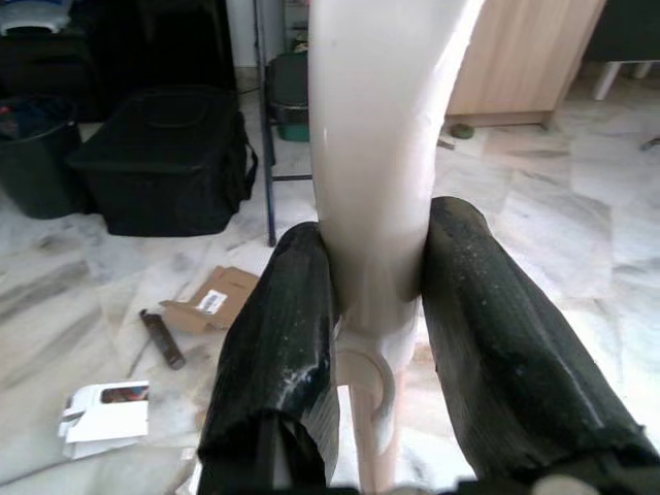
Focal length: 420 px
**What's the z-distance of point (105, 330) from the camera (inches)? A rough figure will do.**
Estimated at 36 in.

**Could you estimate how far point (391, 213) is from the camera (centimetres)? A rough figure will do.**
About 7 cm.

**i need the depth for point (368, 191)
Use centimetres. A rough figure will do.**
Depth: 7 cm.

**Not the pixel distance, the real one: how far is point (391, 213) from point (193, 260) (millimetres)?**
Straight line: 1065 mm.

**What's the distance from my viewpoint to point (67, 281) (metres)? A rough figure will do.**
1.01 m.

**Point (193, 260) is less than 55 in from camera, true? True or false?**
True.

